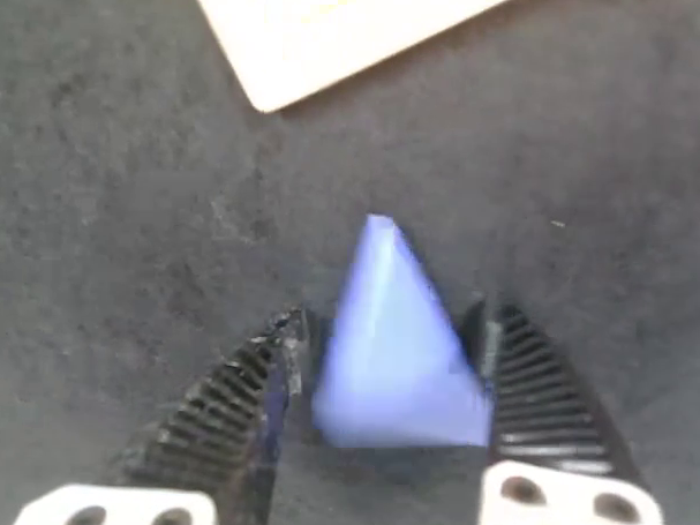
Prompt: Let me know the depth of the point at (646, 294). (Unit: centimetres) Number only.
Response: 11.2

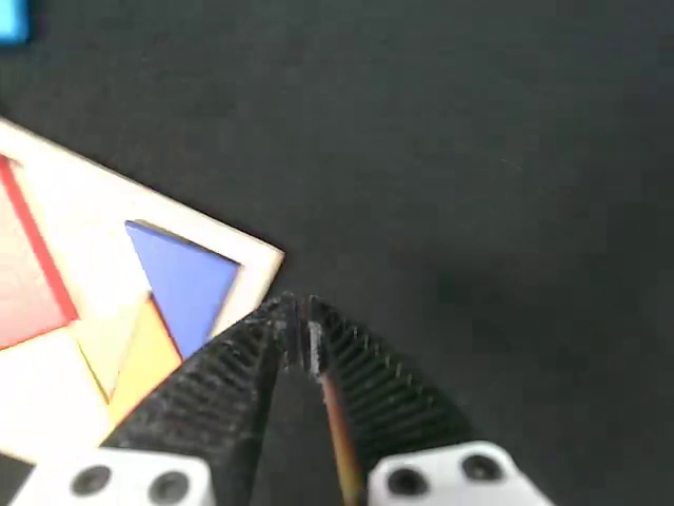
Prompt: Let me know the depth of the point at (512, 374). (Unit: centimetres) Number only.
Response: 21.2

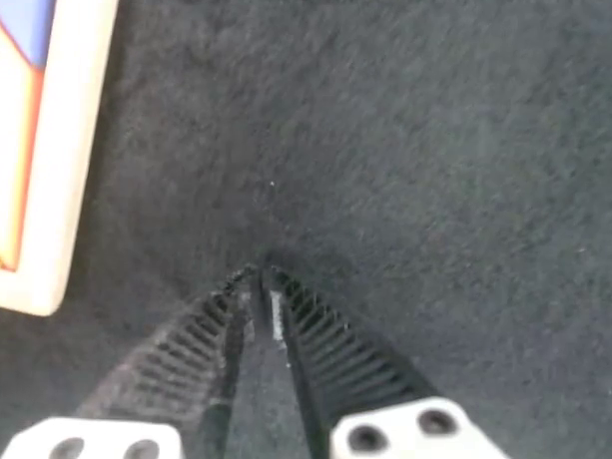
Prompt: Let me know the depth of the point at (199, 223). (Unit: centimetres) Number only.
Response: 12.0

